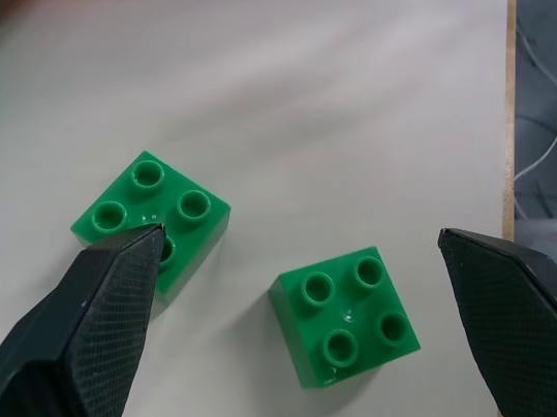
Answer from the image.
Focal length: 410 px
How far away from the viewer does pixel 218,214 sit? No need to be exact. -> 5 inches.
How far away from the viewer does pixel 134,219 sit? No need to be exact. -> 5 inches.
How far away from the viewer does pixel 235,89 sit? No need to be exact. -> 6 inches.
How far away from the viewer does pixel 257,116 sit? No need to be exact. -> 6 inches.
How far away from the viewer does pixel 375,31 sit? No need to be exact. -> 7 inches.
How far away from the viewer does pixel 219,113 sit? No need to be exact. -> 6 inches.
